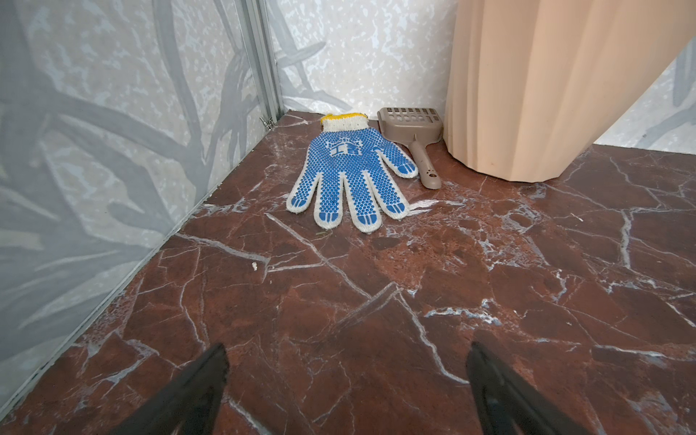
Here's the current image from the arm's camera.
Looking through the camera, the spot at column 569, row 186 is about 28.4 centimeters away.
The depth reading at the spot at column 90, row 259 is 23.8 centimeters.
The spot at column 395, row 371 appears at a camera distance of 16.4 centimeters.
